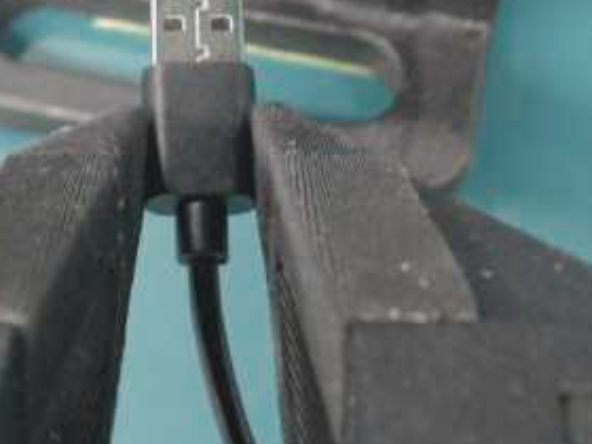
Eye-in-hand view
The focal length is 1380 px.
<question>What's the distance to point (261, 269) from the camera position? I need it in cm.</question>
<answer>23.1</answer>
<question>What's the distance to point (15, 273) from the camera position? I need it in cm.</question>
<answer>9.9</answer>
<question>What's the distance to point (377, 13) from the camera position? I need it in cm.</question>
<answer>24.8</answer>
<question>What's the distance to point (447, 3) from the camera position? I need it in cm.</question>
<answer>24.6</answer>
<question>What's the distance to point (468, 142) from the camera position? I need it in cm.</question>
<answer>23.7</answer>
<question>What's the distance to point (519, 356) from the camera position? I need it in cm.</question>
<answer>8.9</answer>
